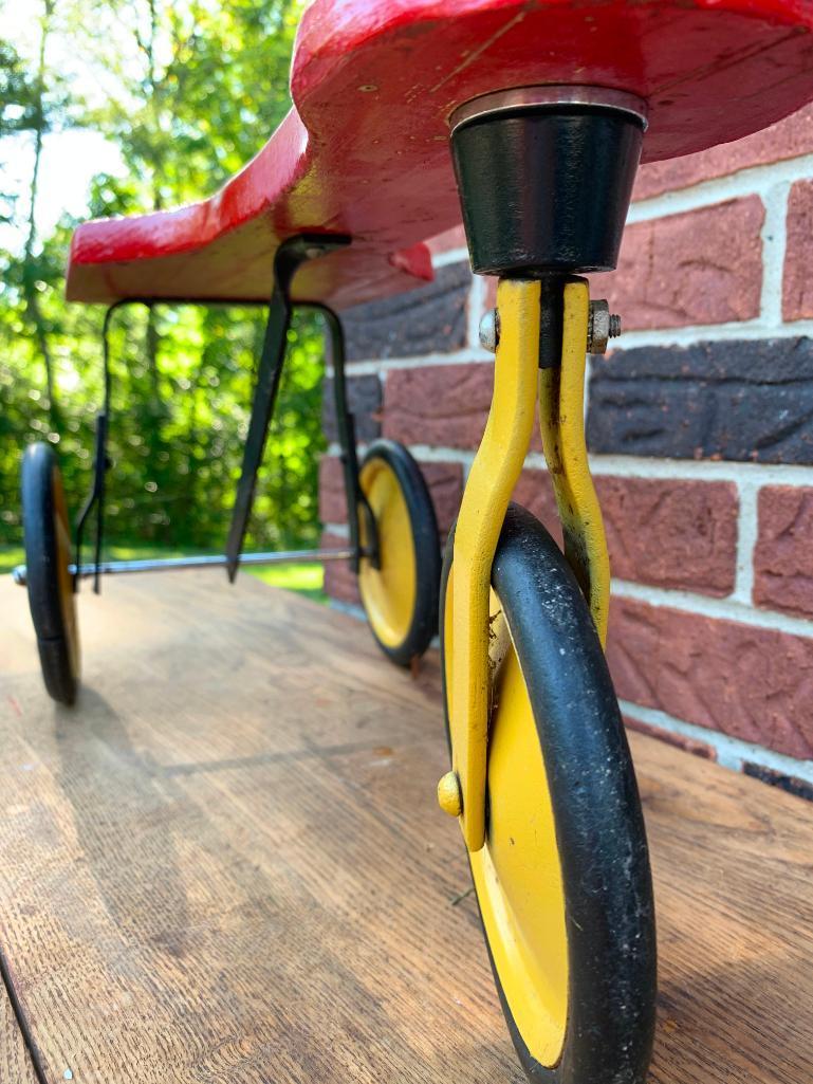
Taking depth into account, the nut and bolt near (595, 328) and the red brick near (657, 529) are 274 mm apart.
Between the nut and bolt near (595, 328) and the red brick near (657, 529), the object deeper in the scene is the red brick.
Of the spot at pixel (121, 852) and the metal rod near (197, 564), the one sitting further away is the metal rod near (197, 564).
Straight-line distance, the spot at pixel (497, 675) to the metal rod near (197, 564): 430 mm.
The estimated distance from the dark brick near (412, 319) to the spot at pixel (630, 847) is 599 mm.
